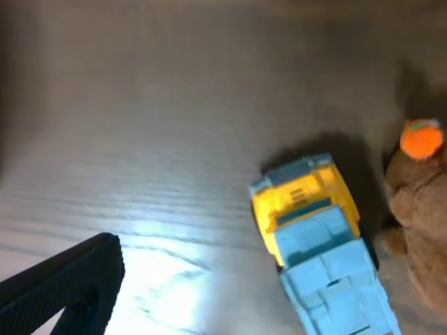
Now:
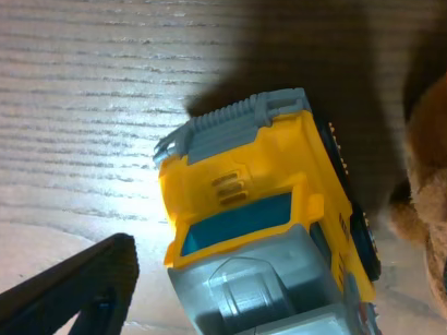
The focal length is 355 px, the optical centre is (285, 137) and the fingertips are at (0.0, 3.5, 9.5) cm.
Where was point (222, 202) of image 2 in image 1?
[295, 204]
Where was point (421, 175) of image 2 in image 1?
[394, 193]
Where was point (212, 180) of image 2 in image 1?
[289, 192]
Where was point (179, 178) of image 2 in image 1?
[270, 194]
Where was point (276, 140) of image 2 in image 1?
[320, 174]
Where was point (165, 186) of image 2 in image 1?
[261, 201]
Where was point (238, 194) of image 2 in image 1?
[303, 199]
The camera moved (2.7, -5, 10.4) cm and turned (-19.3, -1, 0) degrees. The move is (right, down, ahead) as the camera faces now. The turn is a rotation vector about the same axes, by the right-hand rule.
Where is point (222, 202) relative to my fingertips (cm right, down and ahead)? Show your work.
In image 1: (295, 204)
Lens distortion: small
Without the rotation = (295, 204) rotated by (19.3, 1, 0) degrees = (301, 83)
Disparity in y = 83 - 202 = -119 px
Pixels from centre = 83 - 137 = -54 px
Depth = (focal length * move down - pixels from centre * move ahead) / disparity = (355 * (-5) - (-54) * 10.4) / (-119) = (-1775 - (-561.6)) / (-119) = -1213.4 / (-119) = 10.2 cm
Right of the camera = (x - centre x) * depth / focal length = (222 - 285) * 10.2 / 355 = -1.8 cm
Down from the camera = (y - centre y) * depth / focal length = (202 - 137) * 10.2 / 355 = 1.9 cm
Offset = (right, down, depth) - fingertips = (-1.8, 1.9, 10.2) - (0.0, 3.5, 9.5) = (-1.8, -1.6, 0.7) cm
Would closing now pinch that exact spot? maybe
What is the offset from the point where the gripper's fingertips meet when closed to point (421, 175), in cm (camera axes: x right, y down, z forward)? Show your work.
In image 1: (394, 193)
Lens distortion: small
Without the rotation = (394, 193) rotated by (19.3, 1, 0) degrees = (401, 72)
Disparity in y = 72 - 175 = -103 px
Pixels from centre = 72 - 137 = -65 px
Depth = (focal length * move down - pixels from centre * move ahead) / disparity = (355 * (-5) - (-65) * 10.4) / (-103) = (-1775 - (-676)) / (-103) = -1099 / (-103) = 10.7 cm
Right of the camera = (x - centre x) * depth / focal length = (421 - 285) * 10.7 / 355 = 4.1 cm
Down from the camera = (y - centre y) * depth / focal length = (175 - 137) * 10.7 / 355 = 1.1 cm
Offset = (right, down, depth) - fingertips = (4.1, 1.1, 10.7) - (0.0, 3.5, 9.5) = (4.1, -2.4, 1.2) cm
Would closing now pinch that exact spot? no
